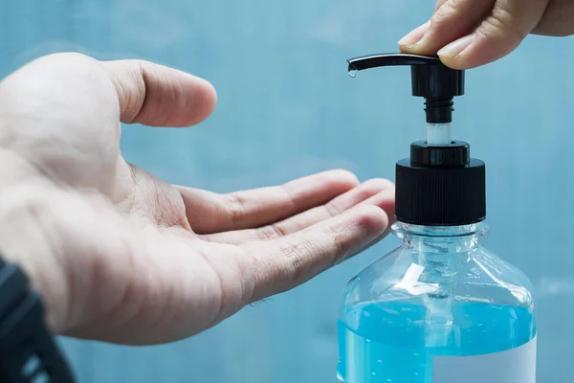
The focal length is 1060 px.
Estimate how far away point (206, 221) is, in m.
0.453
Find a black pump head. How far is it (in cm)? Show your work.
Location: (422, 80)
Opposite edges: (348, 59), (461, 95)
Size in the image = √((461 − 348)² + (95 − 59)²) = 119 px
True size ≈ 4.1 cm
Distance from the camera = focal length × true size / size in the image = 1060 × 4.1 / 119 = 36.5 cm
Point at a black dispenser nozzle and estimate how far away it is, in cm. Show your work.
Location: (433, 165)
Opposite edges: (412, 56), (452, 224)
Size in the image = √((452 − 412)² + (224 − 56)²) = 173 px
True size ≈ 6.1 cm
Distance from the camera = focal length × true size / size in the image = 1060 × 6.1 / 173 = 37.4 cm
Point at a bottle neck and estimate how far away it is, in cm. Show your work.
Location: (440, 237)
Opposite edges: (394, 233), (483, 236)
Size in the image = √((483 − 394)² + (236 − 233)²) = 89 px
True size ≈ 3.3 cm
Distance from the camera = focal length × true size / size in the image = 1060 × 3.3 / 89 = 39.3 cm
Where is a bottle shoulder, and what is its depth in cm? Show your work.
Location: (441, 280)
Opposite edges: (351, 280), (531, 283)
Size in the image = √((531 − 351)² + (283 − 280)²) = 180 px
True size ≈ 6.8 cm
Distance from the camera = focal length × true size / size in the image = 1060 × 6.8 / 180 = 40.0 cm
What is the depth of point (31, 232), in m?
0.341
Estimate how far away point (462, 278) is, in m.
0.398
